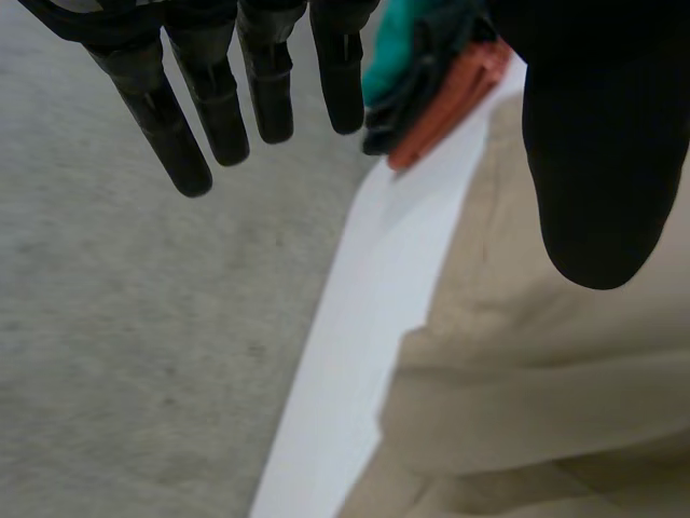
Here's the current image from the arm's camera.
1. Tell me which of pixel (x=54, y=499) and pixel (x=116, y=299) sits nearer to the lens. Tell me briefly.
Pixel (x=54, y=499) is closest.
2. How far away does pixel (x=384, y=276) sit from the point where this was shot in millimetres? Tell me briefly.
Its depth is about 515 mm.
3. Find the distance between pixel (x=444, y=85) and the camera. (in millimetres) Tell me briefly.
Roughly 491 mm from the viewpoint.
